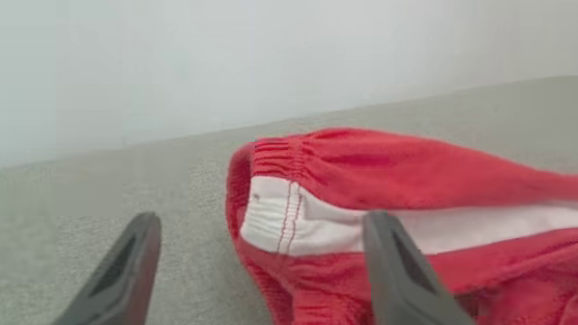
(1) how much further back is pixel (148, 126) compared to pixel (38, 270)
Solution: 34.5 cm
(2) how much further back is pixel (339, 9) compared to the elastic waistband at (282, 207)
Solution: 43.8 cm
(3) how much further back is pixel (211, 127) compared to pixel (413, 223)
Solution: 42.3 cm
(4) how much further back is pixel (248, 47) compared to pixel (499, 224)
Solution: 40.2 cm
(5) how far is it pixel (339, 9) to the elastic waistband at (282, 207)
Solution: 48.3 cm
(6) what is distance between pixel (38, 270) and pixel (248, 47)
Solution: 40.7 cm
